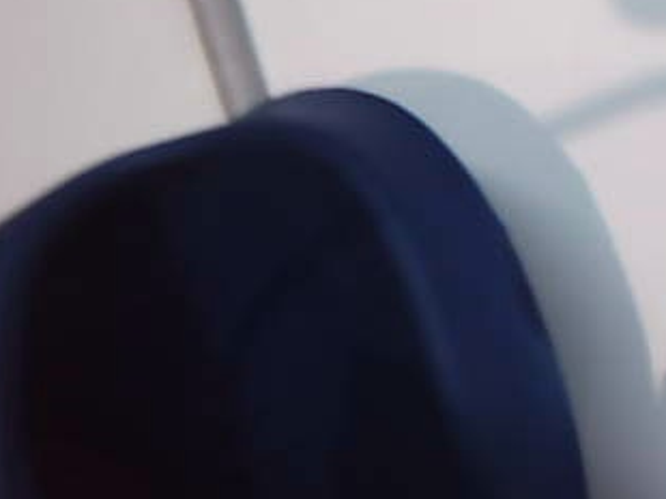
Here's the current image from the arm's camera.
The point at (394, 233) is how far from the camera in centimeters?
12.8
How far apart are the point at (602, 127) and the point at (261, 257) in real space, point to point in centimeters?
5.5
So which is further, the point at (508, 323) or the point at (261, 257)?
point at (261, 257)
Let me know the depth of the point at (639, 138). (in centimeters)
13.6
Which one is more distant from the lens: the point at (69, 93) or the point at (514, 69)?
point at (69, 93)
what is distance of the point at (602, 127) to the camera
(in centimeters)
13.9
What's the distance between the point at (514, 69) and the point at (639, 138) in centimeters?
2.3
